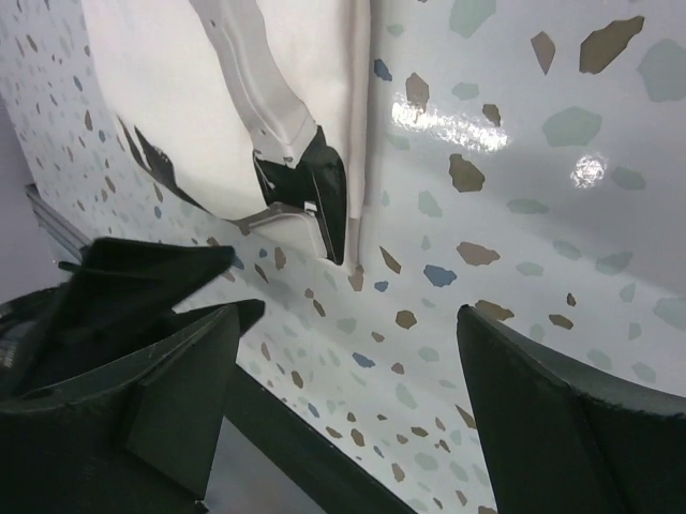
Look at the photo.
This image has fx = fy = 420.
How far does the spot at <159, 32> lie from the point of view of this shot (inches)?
It's about 9.6 inches away.
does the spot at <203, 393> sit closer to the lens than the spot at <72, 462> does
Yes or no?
No.
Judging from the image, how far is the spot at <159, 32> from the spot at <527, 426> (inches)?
They're about 10.8 inches apart.
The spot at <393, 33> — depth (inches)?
Its depth is about 7.1 inches.
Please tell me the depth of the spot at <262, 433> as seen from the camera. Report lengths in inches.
The depth is 18.0 inches.
